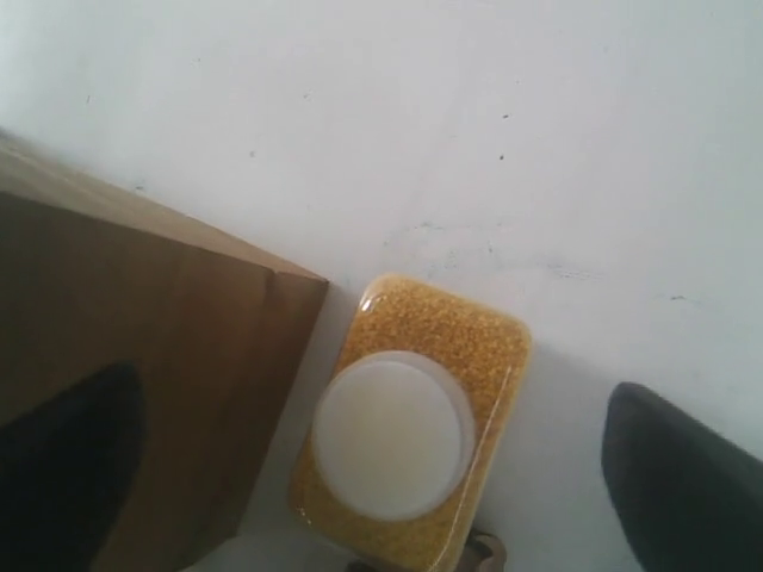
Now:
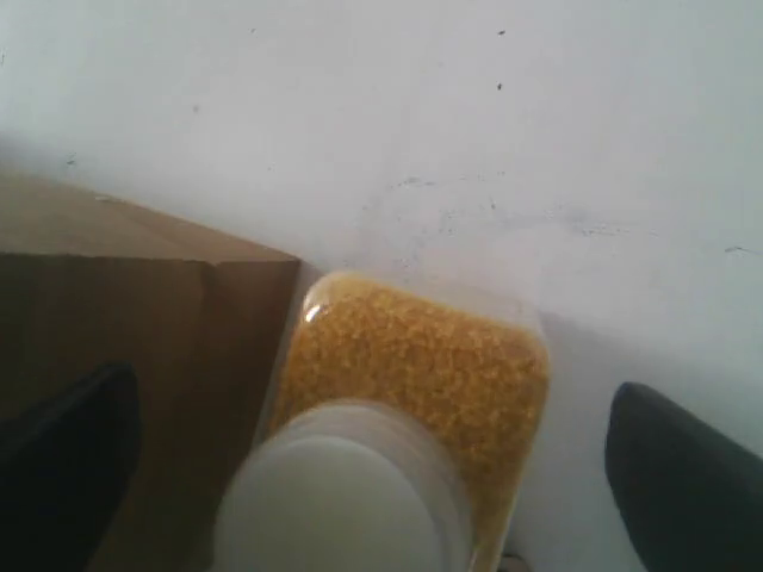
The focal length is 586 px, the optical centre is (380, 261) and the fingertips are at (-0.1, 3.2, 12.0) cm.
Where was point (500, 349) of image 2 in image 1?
[499, 329]
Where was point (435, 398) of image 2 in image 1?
[453, 358]
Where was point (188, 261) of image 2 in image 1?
[262, 266]
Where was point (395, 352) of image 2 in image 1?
[427, 327]
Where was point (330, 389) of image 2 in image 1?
[381, 349]
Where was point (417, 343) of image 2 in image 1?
[443, 322]
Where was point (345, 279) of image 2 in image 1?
[394, 277]
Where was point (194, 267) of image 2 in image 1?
[264, 272]
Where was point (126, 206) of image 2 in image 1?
[207, 225]
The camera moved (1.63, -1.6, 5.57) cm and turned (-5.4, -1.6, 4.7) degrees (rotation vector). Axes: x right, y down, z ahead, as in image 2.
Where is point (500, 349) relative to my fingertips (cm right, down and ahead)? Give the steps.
In image 1: (499, 329)
Lens distortion: small
Without the rotation = (499, 329) rotated by (5.4, 1.6, -4.7) degrees = (518, 263)
Parallax in y = 263 - 349 = -86 px
Pixels from centre = 263 - 261 = 2 px
Depth = (focal length × move down - pixels from centre × move ahead) / parallax = (586 × (-1.6) - 2 × 5.57) / (-86) = (-937.6 - 11.14) / (-86) = -948.74 / (-86) = 11.0 cm
Right of the camera = (x - centre x) × depth / focal length = (500 - 380) × 11.0 / 586 = 2.3 cm
Down from the camera = (y - centre y) × depth / focal length = (349 - 261) × 11.0 / 586 = 1.7 cm
From the fingertips = (right, down, depth) - fingertips = (2.3, 1.7, 11.0) - (-0.1, 3.2, 12.0) = (2.4, -1.5, -1.0) cm
Between the fingers? no
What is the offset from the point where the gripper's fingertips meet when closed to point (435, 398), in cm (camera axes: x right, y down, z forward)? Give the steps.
In image 1: (453, 358)
Lens distortion: small
Without the rotation = (453, 358) rotated by (5.4, 1.6, -4.7) degrees = (474, 295)
Parallax in y = 295 - 398 = -103 px
Pixels from centre = 295 - 261 = 34 px
Depth = (focal length × move down - pixels from centre × move ahead) / parallax = (586 × (-1.6) - 34 × 5.57) / (-103) = (-937.6 - 189.38) / (-103) = -1126.98 / (-103) = 10.9 cm
Right of the camera = (x - centre x) × depth / focal length = (435 - 380) × 10.9 / 586 = 1.0 cm
Down from the camera = (y - centre y) × depth / focal length = (398 - 261) × 10.9 / 586 = 2.5 cm
From the fingertips = (right, down, depth) - fingertips = (1.0, 2.5, 10.9) - (-0.1, 3.2, 12.0) = (1.1, -0.7, -1.1) cm
Between the fingers? yes
